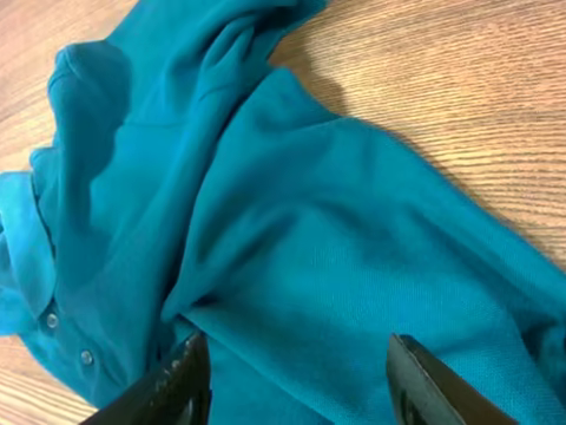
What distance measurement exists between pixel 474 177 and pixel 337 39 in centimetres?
11.5

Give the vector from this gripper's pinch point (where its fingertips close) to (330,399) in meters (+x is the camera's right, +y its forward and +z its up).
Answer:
(0.015, 0.069, -0.046)

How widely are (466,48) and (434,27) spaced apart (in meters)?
0.022

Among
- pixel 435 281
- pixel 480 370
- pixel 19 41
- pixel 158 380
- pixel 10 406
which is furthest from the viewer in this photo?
pixel 19 41

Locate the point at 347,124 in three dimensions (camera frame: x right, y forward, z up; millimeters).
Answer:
(34, 200, 46)

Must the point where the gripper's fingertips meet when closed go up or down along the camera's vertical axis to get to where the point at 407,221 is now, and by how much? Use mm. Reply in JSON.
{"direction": "up", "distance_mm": 30}

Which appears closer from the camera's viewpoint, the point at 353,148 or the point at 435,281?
the point at 435,281

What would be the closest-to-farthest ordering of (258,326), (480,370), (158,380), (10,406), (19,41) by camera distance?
(158,380) → (480,370) → (258,326) → (10,406) → (19,41)

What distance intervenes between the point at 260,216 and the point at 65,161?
17.3 cm

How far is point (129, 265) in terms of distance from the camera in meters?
0.227

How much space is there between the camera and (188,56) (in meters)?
0.239

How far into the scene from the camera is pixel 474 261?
0.169 metres

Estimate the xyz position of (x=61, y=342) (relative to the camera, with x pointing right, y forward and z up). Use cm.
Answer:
(-17.6, 31.6, -10.4)

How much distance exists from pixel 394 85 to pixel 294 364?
0.153 m

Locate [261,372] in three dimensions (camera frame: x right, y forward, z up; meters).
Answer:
(-0.010, 0.186, -0.077)

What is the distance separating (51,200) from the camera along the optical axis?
1.021 ft

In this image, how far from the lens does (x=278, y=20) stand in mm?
238

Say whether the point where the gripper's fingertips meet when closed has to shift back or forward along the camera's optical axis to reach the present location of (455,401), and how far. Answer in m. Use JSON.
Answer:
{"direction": "back", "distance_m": 0.035}

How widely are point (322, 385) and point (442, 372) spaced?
11.1 cm

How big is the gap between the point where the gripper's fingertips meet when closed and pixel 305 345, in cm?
9.3

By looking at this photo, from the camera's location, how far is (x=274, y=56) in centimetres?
25.1

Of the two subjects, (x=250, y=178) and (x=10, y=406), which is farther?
(x=10, y=406)

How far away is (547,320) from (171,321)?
0.187 m

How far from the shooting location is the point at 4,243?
0.342 metres

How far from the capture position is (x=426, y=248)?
17.7 centimetres

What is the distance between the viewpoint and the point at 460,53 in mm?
188

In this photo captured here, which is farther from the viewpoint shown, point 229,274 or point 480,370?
point 229,274
